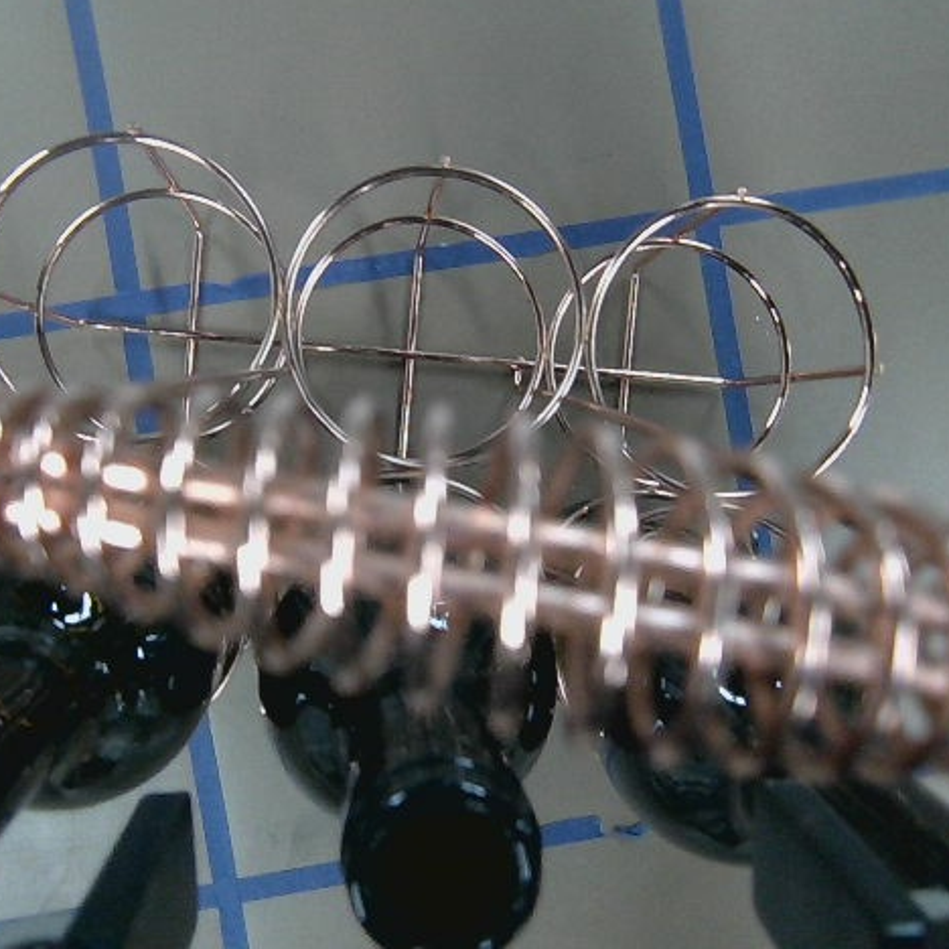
How deep is the bottle located at (49, 700) relative to the fingertips, in the gripper's pointing direction in inches? Use a full sentence.
Looking down the gripper's axis, the fingertips are behind the bottle located at (49, 700) by 0.3 inches.
How much lateral travel brings the tool tip in line with the bottle located at (49, 700) in inches? Use a full sentence.
Relative to the jaws, the side-to-side position of the bottle located at (49, 700) is 2.9 inches left.
In the hand cam, gripper up or down to aim squarely at the bottle located at (49, 700)? Use a full sentence.
To be aimed dead at the bottle located at (49, 700), I should move in my camera view up.
